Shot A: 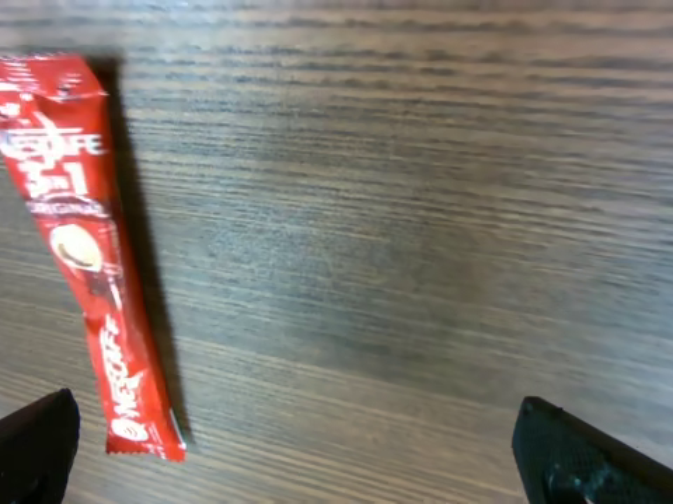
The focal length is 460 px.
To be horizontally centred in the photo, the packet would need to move right.
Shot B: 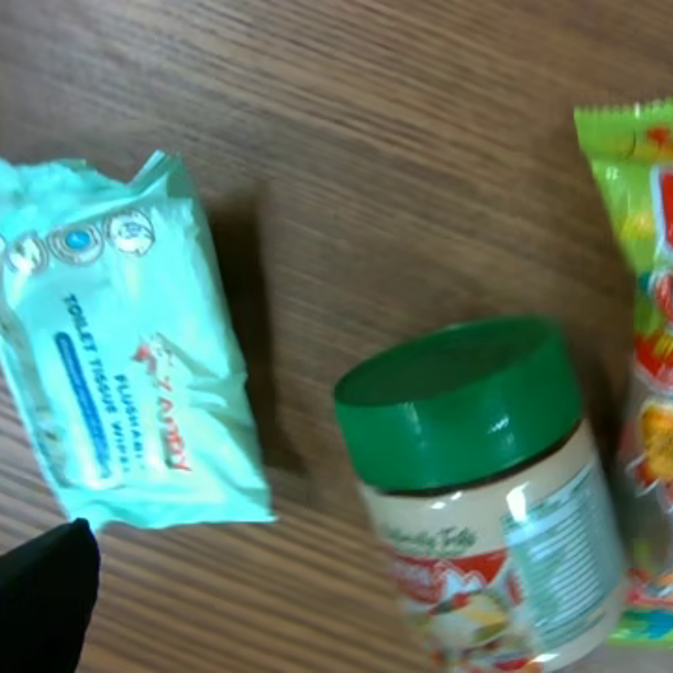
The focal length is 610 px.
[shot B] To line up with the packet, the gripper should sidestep left.
